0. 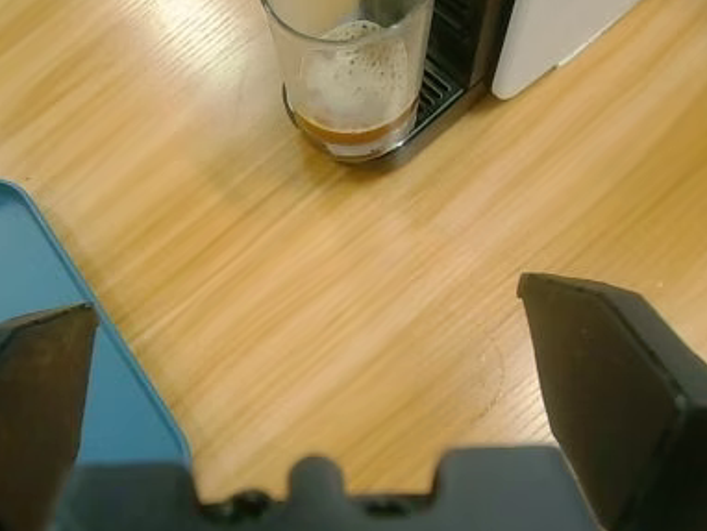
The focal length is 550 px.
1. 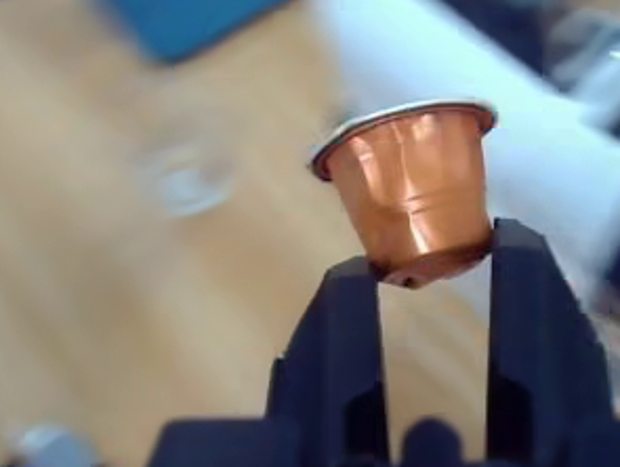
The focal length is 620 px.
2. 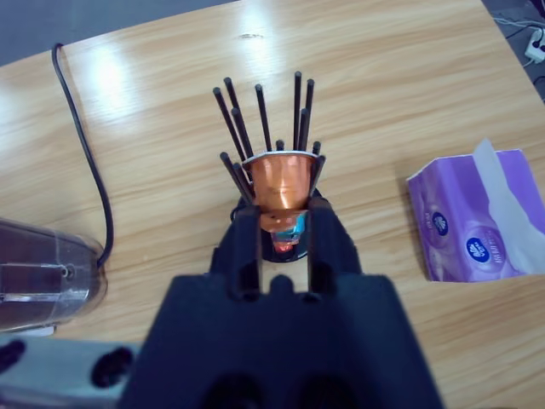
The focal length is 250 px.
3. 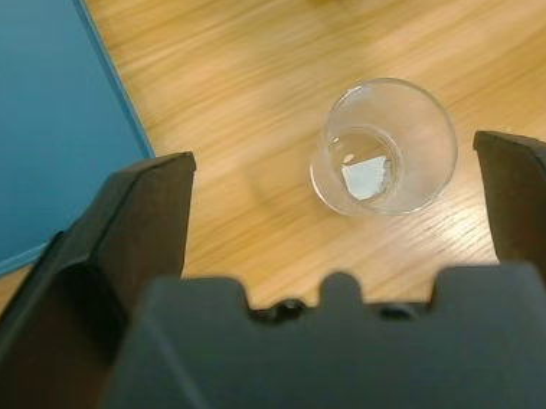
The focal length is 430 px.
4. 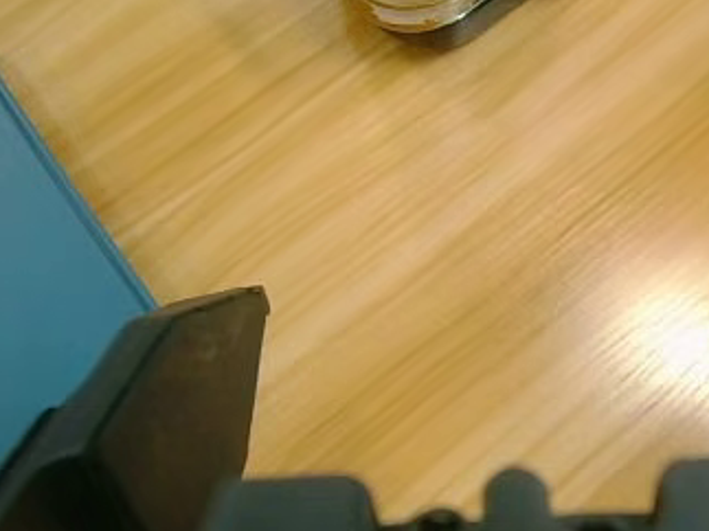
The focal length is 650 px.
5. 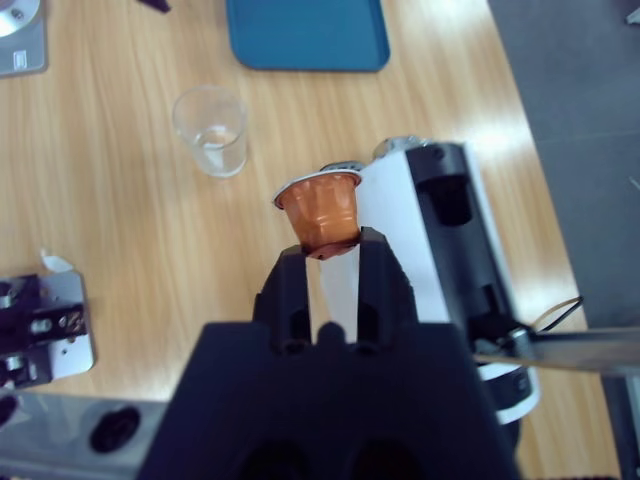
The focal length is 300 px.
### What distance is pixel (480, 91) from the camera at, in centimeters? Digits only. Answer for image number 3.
30.2

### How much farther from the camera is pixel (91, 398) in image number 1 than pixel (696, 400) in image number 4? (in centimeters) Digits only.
20.4

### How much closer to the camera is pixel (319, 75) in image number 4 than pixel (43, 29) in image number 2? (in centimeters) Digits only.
104.0

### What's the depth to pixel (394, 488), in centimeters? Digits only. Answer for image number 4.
27.5

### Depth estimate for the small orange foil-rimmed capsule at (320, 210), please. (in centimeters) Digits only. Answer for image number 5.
11.2

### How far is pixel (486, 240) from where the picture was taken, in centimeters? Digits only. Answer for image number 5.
20.6

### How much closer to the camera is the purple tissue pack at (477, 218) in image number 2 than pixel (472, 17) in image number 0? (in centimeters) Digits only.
4.3

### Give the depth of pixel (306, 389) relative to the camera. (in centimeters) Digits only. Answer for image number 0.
27.8

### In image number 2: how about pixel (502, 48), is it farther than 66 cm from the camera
no

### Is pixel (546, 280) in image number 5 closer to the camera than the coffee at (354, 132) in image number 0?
no

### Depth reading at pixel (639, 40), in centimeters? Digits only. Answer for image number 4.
31.8

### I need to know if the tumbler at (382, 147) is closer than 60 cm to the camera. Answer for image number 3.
yes

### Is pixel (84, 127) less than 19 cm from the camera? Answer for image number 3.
no

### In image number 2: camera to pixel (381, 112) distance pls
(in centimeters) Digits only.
33.7

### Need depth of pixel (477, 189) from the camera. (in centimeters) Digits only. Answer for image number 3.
29.5

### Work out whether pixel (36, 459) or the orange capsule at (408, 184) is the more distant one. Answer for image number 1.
pixel (36, 459)

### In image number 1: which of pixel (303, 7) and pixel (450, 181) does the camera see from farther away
pixel (303, 7)

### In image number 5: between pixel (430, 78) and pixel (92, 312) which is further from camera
pixel (430, 78)

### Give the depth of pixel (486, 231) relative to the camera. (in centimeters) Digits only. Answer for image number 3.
29.3

